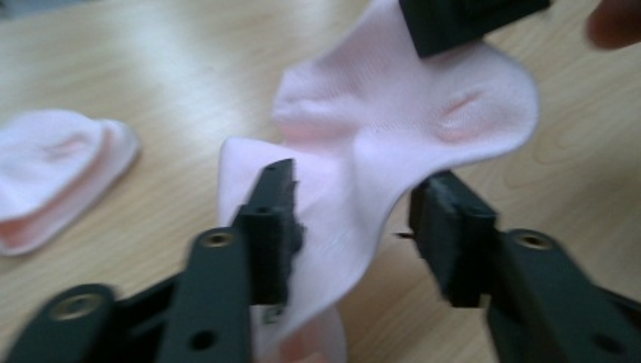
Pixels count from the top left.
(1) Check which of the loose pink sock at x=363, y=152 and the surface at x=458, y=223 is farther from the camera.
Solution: My answer is the loose pink sock at x=363, y=152.
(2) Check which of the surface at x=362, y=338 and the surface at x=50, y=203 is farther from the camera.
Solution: My answer is the surface at x=50, y=203.
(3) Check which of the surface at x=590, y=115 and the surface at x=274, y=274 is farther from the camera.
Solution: My answer is the surface at x=590, y=115.
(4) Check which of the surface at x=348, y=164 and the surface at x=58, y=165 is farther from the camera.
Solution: My answer is the surface at x=58, y=165.
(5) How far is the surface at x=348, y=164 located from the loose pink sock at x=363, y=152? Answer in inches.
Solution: It comes to 0.6 inches.
